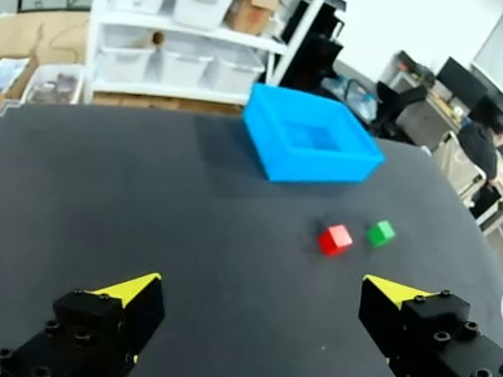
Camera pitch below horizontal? 44 deg
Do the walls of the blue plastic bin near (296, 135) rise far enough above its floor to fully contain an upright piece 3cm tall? Yes
